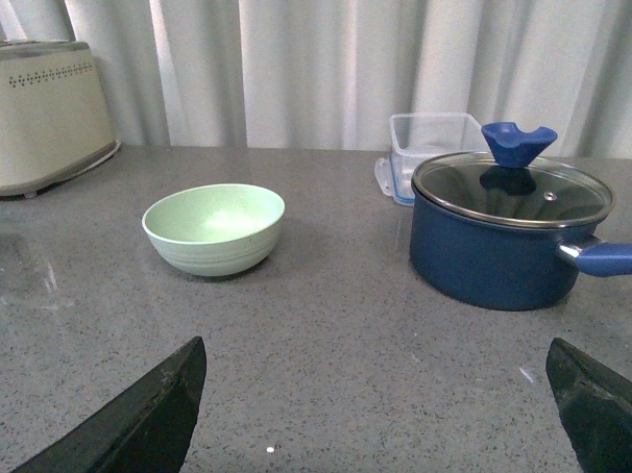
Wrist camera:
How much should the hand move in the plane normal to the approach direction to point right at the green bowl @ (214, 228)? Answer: left: 14.0cm / down: 13.2cm
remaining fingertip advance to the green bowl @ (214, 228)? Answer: 33.0cm
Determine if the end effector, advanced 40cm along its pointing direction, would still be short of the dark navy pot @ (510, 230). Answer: no
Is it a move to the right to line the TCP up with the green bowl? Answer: no
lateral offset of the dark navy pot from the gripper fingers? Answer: right: 12.5cm
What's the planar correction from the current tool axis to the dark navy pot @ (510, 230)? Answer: right: 12.5cm / down: 7.1cm
